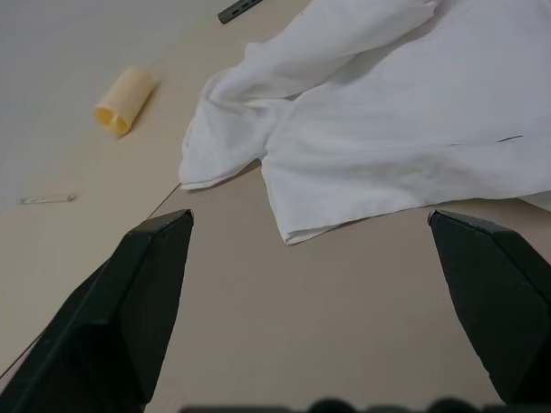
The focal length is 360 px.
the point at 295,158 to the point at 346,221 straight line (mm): 79
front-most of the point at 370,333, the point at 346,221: point at 370,333
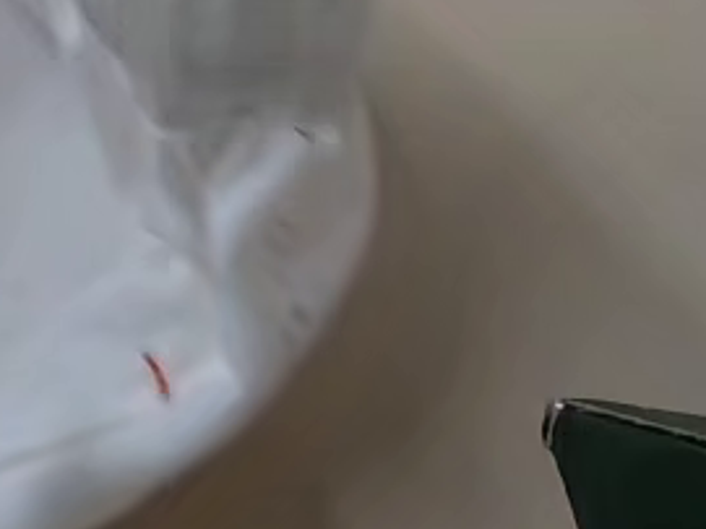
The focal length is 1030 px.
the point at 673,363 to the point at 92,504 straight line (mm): 81
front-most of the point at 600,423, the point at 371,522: point at 600,423
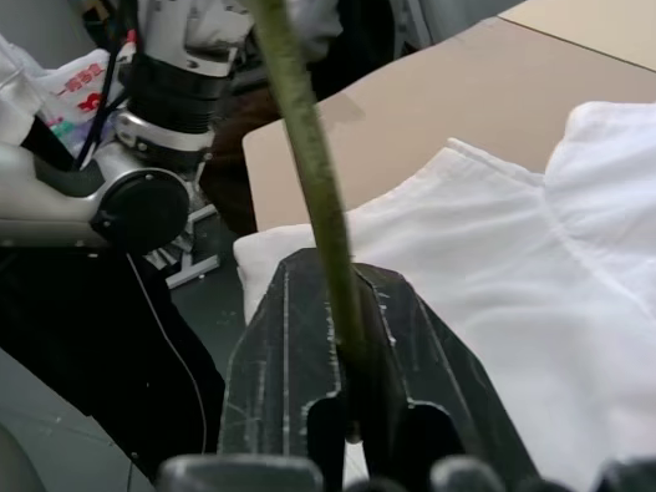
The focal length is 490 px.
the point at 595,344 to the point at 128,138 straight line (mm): 305
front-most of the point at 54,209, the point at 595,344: point at 595,344
